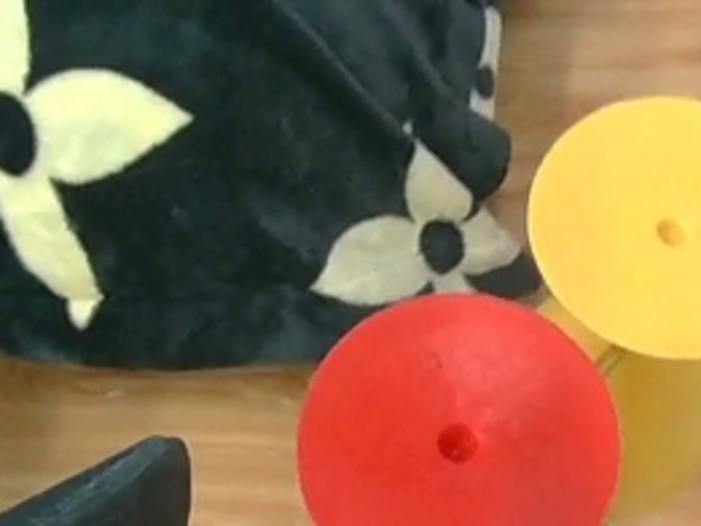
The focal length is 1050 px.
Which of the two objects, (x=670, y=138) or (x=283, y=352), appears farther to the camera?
(x=283, y=352)

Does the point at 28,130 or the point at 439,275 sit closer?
the point at 28,130

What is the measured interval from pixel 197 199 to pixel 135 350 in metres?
0.090

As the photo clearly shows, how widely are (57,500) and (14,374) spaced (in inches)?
23.22

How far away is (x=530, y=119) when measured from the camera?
706mm

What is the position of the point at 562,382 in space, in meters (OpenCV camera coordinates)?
(0.050, 0.028, 0.243)

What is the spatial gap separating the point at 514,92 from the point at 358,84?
0.818 feet

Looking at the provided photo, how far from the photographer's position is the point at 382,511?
0.757 ft

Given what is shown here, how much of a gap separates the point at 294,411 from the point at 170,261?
0.171 metres

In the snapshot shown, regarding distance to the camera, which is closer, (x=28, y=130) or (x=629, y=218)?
(x=629, y=218)

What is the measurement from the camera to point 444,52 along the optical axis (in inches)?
22.54

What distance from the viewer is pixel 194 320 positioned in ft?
1.667

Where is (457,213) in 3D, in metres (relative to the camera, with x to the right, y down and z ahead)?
(0.056, -0.025, 0.538)

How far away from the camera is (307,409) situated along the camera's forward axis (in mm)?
243

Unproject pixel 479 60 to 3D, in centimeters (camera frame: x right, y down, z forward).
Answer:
(7.5, -11.6, 60.3)

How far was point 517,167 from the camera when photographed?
2.256 feet

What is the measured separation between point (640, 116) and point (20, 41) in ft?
1.043

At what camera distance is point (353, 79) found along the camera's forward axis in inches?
19.39

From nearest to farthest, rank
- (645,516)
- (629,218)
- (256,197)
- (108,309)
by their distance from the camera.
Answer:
1. (629,218)
2. (256,197)
3. (108,309)
4. (645,516)

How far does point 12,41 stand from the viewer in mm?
494

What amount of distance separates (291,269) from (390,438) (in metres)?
0.256

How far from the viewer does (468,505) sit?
0.231m

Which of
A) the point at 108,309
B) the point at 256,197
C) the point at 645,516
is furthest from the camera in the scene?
the point at 645,516
